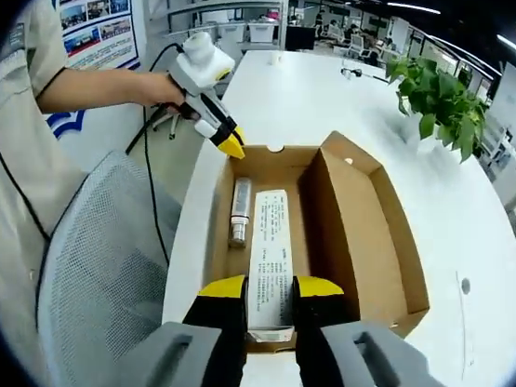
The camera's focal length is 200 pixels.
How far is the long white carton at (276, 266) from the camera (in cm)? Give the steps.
Real size ≈ 2.6 cm
Opposite edges: (249, 266), (292, 266)
Apparent size = 292 − 249 = 43 px
Depth = focal length × real size / apparent size = 200 × 2.6 / 43 = 12.1 cm
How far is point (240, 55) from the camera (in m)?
1.048
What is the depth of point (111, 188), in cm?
20.9
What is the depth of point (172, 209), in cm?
32.8
